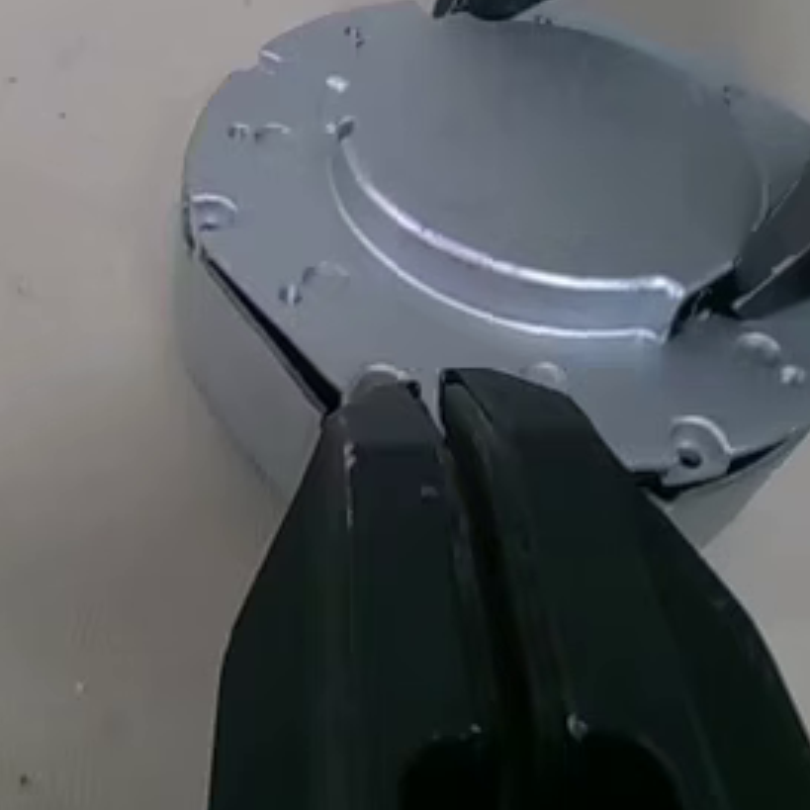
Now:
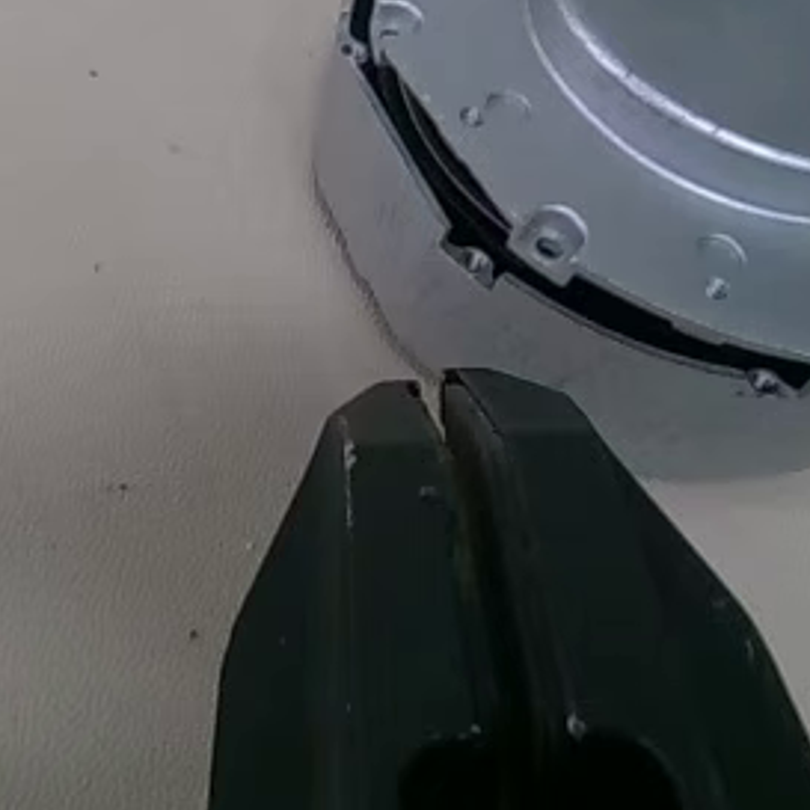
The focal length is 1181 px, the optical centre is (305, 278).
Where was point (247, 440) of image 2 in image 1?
[83, 580]
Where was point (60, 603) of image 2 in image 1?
out of view
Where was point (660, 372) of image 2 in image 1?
hidden
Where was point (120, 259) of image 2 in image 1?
out of view
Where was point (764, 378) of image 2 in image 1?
hidden
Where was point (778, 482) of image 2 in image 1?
hidden
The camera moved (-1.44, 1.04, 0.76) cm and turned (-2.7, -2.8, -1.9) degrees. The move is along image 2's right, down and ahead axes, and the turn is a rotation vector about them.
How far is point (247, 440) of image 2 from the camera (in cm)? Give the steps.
Match in image 1: (83, 580)
Lens distortion: small
Corrected for the turn = (83, 580) rotated by (2.7, 2.8, 1.9) degrees = (136, 513)
Parallax in x = 136 - 247 = -111 px
Pixels from centre = 136 - 305 = -169 px
Depth = (focal length * move right - pixels from centre * move ahead) / parallax = (1181 * (-1.44) - (-169) * 0.76) / (-111) = (-1700.64 - (-128.44)) / (-111) = -1572.2 / (-111) = 14.2 cm
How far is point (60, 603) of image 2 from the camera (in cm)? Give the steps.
Match in image 1: out of view, so can't triangulate
Depth by eye ≈ 12.5 cm
